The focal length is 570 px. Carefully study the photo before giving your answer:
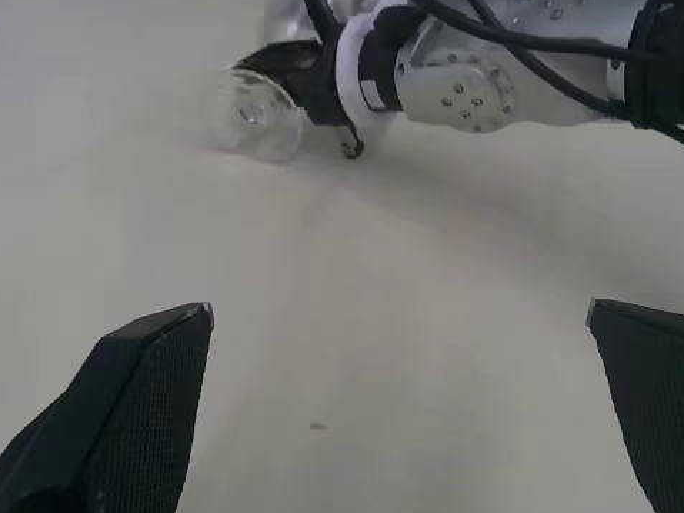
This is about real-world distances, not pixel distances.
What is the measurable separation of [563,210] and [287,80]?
7.90 inches

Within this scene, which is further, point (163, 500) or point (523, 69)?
point (523, 69)

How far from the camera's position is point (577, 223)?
369 mm

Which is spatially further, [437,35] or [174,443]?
[437,35]

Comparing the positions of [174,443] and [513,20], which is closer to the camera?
[174,443]

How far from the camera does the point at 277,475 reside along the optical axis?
0.680 feet

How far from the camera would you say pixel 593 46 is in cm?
23.7

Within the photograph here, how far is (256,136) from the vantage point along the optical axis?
15.20 inches

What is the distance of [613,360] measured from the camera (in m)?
0.09

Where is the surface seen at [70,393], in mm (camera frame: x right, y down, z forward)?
(-33, 17, 68)

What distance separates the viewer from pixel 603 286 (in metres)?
0.32

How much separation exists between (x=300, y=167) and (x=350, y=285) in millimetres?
120

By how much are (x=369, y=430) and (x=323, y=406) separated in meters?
0.02

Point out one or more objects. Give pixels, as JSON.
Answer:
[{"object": "wine glass", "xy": [252, 112]}]

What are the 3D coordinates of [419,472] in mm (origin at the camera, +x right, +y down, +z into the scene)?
(30, 83, 214)

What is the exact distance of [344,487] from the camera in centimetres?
20.6

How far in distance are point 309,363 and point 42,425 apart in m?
0.19

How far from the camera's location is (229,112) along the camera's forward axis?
1.244ft
